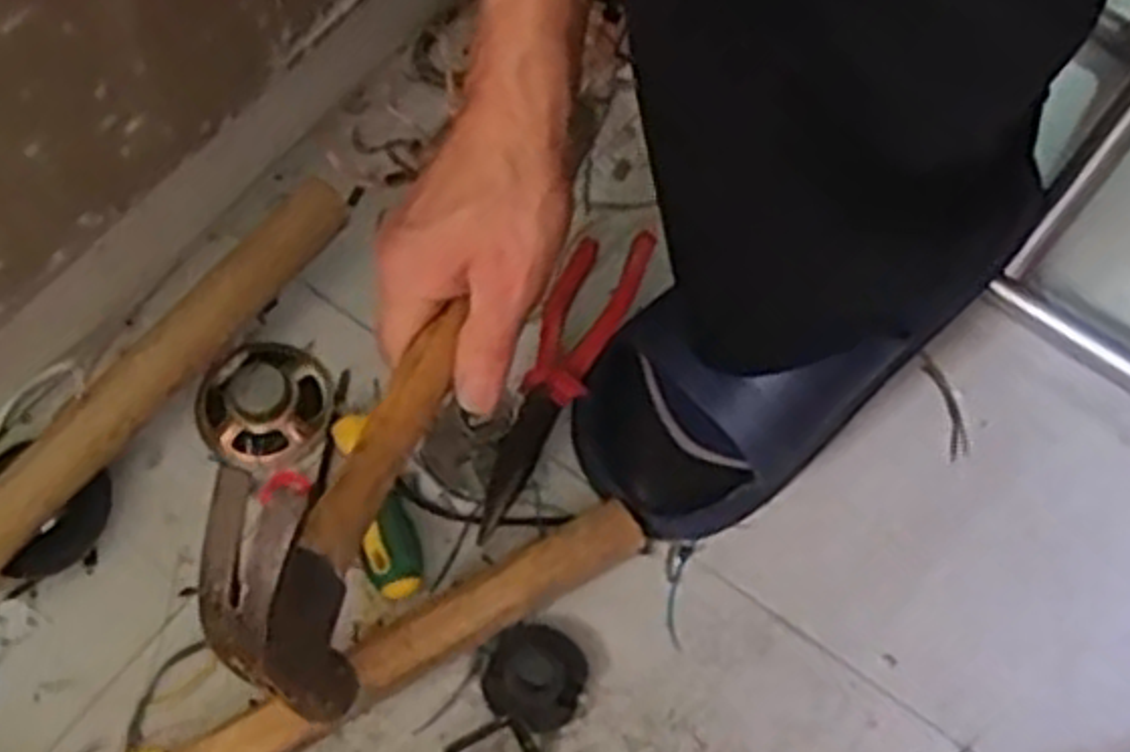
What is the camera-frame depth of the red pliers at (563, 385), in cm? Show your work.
Edges: (643, 230), (476, 543)
Physical size across the line of sight ≈ 18.2 cm
Size in pixels = √((643 - 476)² + (543 - 230)²) = 355 px
Focal length ≈ 1190 px
Depth = focal length × physical size / size in pixels = 1190 × 18.2 / 355 = 61.0 cm
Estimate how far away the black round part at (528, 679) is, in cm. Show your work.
Edges: (540, 622), (540, 737)
Physical size across the line of sight ≈ 5.4 cm
Size in pixels = 737 - 622 = 115 px
Depth = focal length × physical size / size in pixels = 1190 × 5.4 / 115 = 55.9 cm
